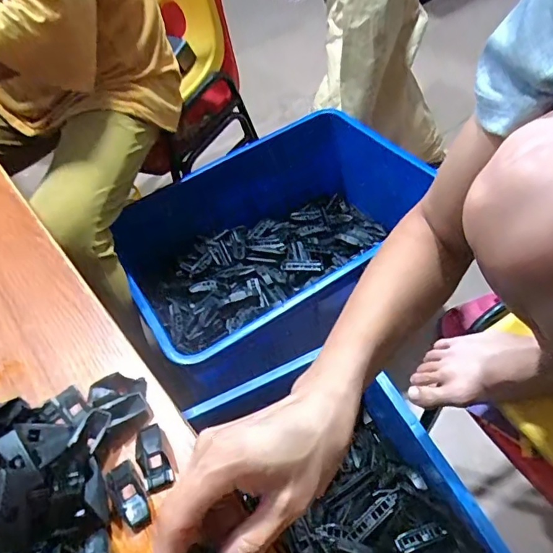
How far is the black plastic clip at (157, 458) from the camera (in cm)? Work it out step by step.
Endpoints: (143, 428), (166, 487)
Physical size ≈ 4.2 cm
Size in the image = sqrt((166 - 143)^2 + (487 - 428)^2) = 63 px
Focal length ≈ 470 px
Distance from the camera = focal length * physical size / size in the image = 470 * 4.2 / 63 = 31.3 cm
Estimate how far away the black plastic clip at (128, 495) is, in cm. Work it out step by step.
Endpoints: (118, 465), (139, 530)
Physical size ≈ 4.3 cm
Size in the image = sqrt((139 - 118)^2 + (530 - 465)^2) = 68 px
Distance from the camera = focal length * physical size / size in the image = 470 * 4.3 / 68 = 29.7 cm
